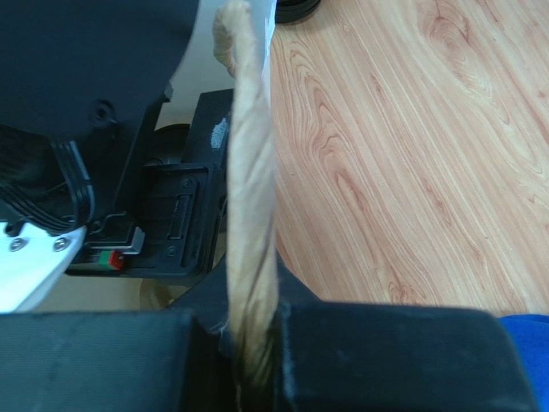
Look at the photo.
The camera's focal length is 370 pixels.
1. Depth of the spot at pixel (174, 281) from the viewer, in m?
about 0.145 m
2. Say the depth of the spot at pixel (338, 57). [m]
about 0.438 m
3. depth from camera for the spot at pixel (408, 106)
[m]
about 0.426 m
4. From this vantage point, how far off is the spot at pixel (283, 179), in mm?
about 406 mm
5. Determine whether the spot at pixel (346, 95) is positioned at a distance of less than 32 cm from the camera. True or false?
false
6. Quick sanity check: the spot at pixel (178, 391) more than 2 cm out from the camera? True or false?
true
